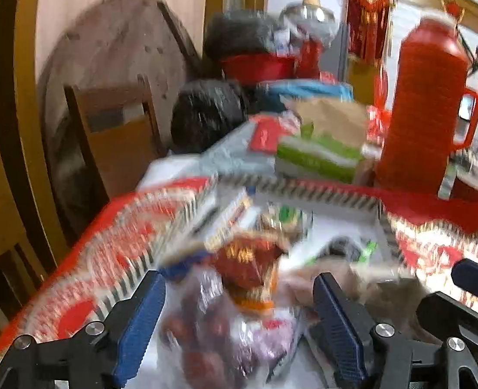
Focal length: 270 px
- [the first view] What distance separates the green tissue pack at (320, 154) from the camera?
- Seen from the camera, the green tissue pack at (320, 154) lies at a depth of 41.3 cm.
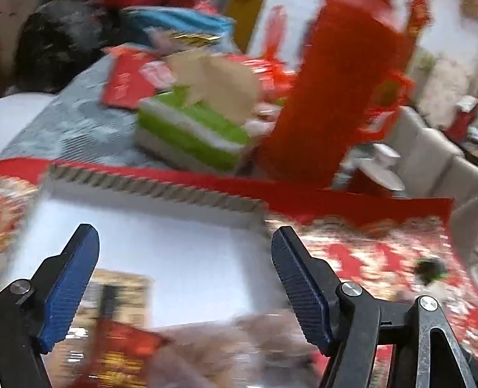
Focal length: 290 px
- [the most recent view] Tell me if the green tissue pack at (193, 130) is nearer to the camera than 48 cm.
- yes
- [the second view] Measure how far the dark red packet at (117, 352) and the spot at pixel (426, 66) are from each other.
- distance from the dark red packet at (117, 352) to the spot at pixel (426, 66) is roughly 462.2 cm
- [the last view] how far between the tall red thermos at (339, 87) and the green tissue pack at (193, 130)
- The estimated distance from the green tissue pack at (193, 130) to the tall red thermos at (339, 87) is 19.4 cm.
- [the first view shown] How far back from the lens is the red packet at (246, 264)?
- Seen from the camera, the red packet at (246, 264) lies at a depth of 16.5 cm.
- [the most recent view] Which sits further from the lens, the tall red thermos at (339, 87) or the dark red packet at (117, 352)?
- From the camera's viewpoint, the farther of the dark red packet at (117, 352) and the tall red thermos at (339, 87) is the tall red thermos.
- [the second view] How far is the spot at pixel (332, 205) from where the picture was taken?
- Relative to the camera, the spot at pixel (332, 205) sits at a depth of 38.3 cm.
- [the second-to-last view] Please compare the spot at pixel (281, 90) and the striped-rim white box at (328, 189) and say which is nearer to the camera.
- Of the spot at pixel (281, 90) and the striped-rim white box at (328, 189), the lower depth value goes to the striped-rim white box at (328, 189).
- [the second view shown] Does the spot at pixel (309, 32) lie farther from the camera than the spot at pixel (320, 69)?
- yes
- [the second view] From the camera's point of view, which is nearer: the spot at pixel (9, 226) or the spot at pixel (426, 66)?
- Between the spot at pixel (9, 226) and the spot at pixel (426, 66), the lens is nearest to the spot at pixel (9, 226).
